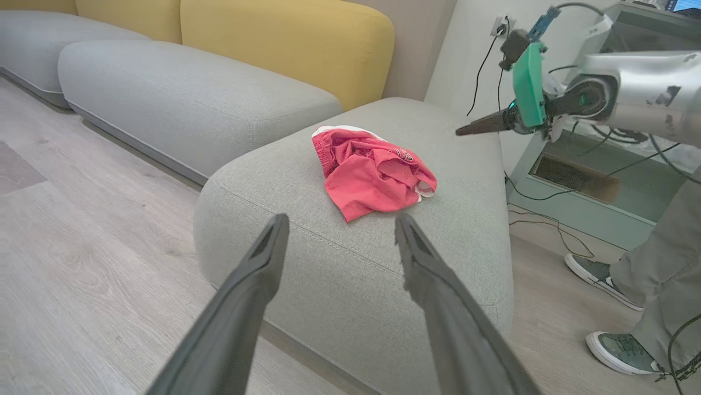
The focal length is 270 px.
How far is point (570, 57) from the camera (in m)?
1.116
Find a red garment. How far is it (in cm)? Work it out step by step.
Location: (380, 179)
Opposite edges: (326, 178), (413, 153)
Size in pixels = √((413 − 326)² + (178 − 153)²) = 91 px
Actual size ≈ 14.8 cm
Depth = focal length × actual size / size in pixels = 270 × 14.8 / 91 = 43.9 cm
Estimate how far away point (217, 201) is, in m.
0.463
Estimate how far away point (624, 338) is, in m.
0.686
